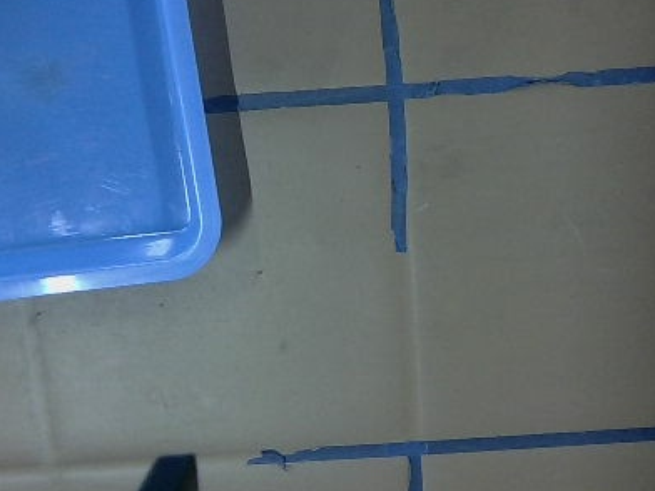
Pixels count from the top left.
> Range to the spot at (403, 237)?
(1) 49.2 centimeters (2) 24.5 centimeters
(1) 49.2 centimeters
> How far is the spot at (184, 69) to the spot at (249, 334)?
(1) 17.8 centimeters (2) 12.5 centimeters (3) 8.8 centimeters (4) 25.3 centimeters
(1) 17.8 centimeters
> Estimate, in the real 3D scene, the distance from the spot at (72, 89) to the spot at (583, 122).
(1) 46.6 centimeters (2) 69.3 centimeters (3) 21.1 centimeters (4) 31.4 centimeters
(4) 31.4 centimeters
